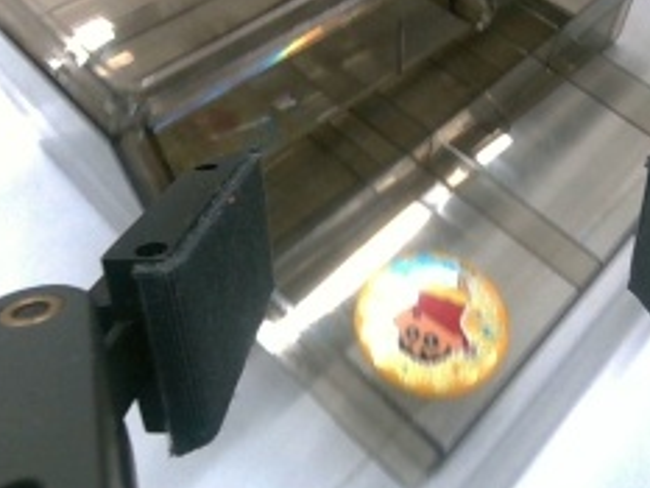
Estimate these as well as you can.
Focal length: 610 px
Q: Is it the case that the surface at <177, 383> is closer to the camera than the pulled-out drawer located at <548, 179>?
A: Yep.
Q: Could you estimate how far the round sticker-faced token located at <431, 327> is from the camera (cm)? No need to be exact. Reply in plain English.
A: The distance from the camera to the round sticker-faced token located at <431, 327> is 17 centimeters.
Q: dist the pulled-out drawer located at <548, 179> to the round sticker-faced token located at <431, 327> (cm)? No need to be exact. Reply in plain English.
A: The Euclidean distance from the pulled-out drawer located at <548, 179> to the round sticker-faced token located at <431, 327> measures 11 centimeters.
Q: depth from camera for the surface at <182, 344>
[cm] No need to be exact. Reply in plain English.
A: In camera coordinates, the surface at <182, 344> has a depth of 8 centimeters.
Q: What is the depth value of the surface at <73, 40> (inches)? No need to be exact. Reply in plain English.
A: In this image, the depth of the surface at <73, 40> is roughly 6 inches.
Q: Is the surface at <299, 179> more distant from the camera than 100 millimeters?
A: Yep.
